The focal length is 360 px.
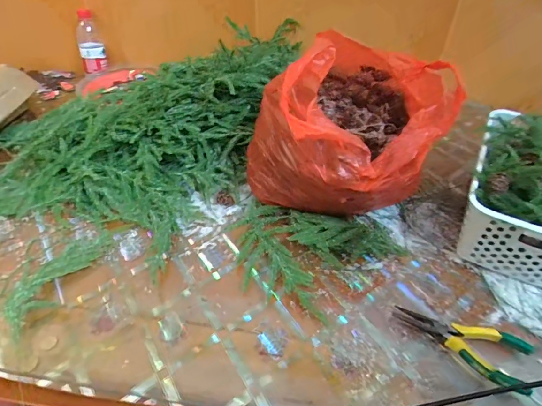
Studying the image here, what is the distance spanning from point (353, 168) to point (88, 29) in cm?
85.7

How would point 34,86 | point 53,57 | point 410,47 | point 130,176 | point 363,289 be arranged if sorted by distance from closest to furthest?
point 363,289
point 130,176
point 34,86
point 410,47
point 53,57

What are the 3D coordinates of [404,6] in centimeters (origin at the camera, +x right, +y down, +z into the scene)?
(33.1, -48.7, 90.0)

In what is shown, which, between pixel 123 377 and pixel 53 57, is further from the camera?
pixel 53 57

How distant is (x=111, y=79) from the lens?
38.24 inches

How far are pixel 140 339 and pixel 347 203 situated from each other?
1.097ft

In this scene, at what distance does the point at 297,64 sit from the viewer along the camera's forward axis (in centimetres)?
48.2

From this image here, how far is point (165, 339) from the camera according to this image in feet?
1.542

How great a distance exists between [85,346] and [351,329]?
34.1 cm

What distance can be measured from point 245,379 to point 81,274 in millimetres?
290

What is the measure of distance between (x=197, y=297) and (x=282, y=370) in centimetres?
15.7

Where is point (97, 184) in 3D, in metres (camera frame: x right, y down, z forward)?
(-0.295, -0.032, 0.620)

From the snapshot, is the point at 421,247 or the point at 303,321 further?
the point at 421,247

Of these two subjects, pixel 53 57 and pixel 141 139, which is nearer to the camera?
pixel 141 139

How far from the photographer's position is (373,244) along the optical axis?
557 millimetres

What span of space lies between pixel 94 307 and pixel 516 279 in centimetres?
59.0

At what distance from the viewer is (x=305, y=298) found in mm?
505

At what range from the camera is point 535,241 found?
456mm

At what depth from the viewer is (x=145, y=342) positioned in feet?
1.536

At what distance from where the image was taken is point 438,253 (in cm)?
56.1

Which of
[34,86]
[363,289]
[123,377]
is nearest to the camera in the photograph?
[123,377]

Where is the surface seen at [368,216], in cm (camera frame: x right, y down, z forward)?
(16.8, 2.3, 62.5)

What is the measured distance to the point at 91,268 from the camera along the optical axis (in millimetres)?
548
